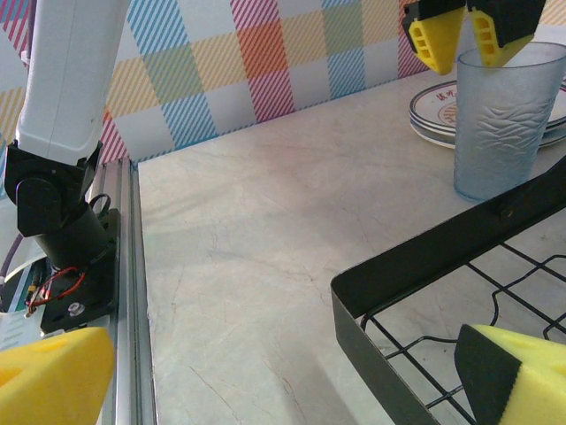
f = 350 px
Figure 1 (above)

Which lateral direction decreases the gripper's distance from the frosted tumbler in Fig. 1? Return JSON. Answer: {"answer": "right"}
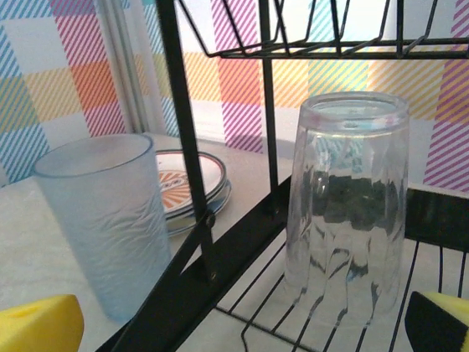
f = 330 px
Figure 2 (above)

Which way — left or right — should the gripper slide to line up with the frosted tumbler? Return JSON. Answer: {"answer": "left"}
